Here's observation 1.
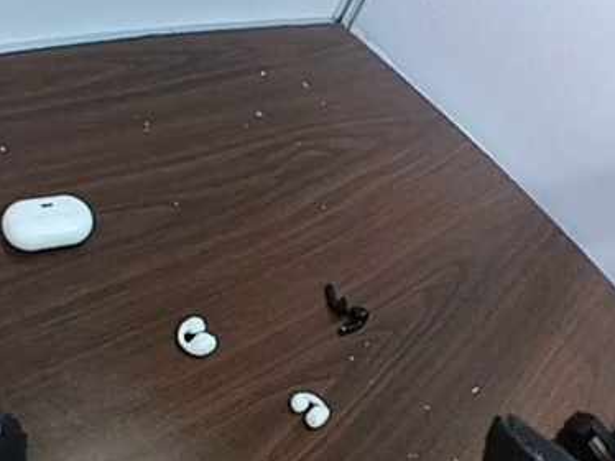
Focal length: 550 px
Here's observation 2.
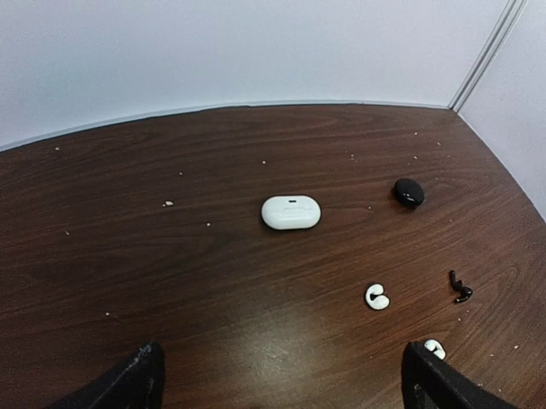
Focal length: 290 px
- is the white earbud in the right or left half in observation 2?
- right
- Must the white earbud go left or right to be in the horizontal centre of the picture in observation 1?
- right
